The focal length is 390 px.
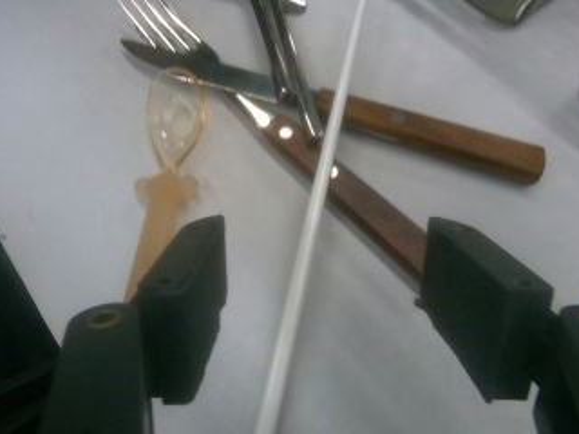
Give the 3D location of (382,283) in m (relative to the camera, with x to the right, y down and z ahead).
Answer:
(0.036, 0.026, 0.153)

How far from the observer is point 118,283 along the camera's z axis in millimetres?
160

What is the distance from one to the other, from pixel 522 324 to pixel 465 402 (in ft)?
0.279

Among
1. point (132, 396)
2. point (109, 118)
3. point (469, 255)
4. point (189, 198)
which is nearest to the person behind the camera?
point (132, 396)

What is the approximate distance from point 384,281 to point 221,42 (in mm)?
146

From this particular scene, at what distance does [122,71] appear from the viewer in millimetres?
201

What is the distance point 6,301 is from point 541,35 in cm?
30.3

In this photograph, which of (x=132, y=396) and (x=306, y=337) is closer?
(x=132, y=396)

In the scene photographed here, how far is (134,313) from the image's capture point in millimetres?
67

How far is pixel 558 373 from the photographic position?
61 millimetres

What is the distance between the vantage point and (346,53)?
196 millimetres

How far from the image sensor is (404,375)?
0.141 m

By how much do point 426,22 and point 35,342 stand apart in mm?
248

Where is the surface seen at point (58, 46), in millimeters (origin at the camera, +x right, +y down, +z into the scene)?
(-125, -92, 211)

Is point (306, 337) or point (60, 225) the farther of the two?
point (60, 225)

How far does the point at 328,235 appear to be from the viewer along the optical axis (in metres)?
0.161

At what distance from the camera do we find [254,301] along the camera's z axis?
0.154 metres

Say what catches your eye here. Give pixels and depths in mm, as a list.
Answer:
- white stick (313, 225): 159 mm
